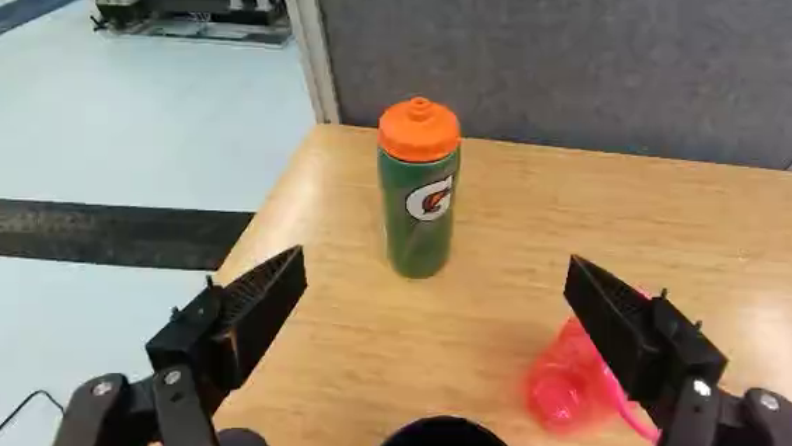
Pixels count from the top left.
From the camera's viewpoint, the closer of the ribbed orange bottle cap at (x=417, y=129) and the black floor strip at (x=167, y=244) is the ribbed orange bottle cap.
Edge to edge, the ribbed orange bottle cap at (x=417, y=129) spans 65 mm.
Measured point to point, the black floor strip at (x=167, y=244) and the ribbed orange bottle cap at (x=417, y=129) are 1442 mm apart.
